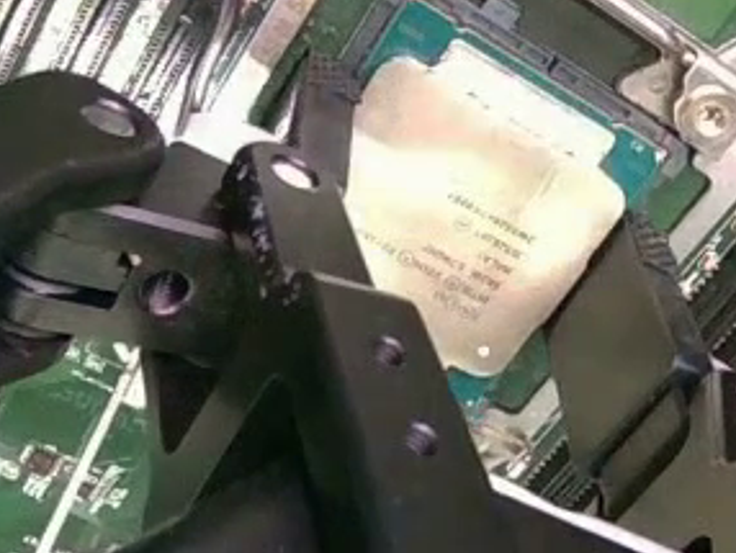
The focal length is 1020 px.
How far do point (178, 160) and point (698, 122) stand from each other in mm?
76

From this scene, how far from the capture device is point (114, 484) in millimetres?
187

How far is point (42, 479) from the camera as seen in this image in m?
0.187

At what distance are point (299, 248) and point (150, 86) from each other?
5.8 cm

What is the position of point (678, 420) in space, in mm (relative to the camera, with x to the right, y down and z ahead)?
(37, 17, 122)

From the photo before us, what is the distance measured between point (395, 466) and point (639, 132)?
8.9 centimetres

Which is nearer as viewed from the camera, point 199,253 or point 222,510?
point 222,510

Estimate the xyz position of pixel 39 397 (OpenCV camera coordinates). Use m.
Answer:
(-0.056, 0.021, 0.178)

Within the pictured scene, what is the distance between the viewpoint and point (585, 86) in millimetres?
146

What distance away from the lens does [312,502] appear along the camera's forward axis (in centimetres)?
7.9

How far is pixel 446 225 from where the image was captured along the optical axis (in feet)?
0.487

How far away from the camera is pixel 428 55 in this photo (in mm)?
142

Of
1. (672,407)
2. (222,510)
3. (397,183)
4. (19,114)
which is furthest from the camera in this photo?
(397,183)

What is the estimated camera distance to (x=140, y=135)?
0.109m

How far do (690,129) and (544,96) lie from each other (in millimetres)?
23

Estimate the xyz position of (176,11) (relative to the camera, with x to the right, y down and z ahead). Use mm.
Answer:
(-27, -37, 143)

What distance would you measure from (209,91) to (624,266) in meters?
0.065

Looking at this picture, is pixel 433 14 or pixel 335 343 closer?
pixel 335 343

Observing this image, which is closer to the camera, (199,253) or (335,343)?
(335,343)

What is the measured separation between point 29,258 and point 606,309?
8.1 cm

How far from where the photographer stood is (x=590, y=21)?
144 millimetres

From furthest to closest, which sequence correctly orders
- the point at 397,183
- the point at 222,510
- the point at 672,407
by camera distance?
the point at 397,183 → the point at 672,407 → the point at 222,510

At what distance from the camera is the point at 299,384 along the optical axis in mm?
87
